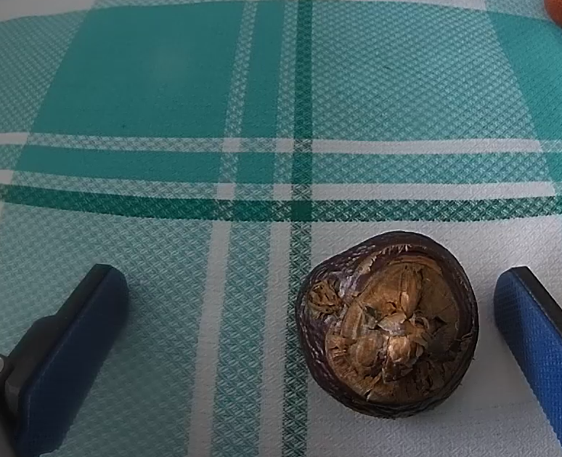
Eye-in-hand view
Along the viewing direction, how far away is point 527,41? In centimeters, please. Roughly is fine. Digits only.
15

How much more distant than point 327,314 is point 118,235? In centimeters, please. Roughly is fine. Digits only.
3

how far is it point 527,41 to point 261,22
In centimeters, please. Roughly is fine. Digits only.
11

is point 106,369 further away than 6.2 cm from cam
yes

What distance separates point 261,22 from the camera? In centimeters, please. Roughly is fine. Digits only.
16

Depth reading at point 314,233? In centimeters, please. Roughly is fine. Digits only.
12

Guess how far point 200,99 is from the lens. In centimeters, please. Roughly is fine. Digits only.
15

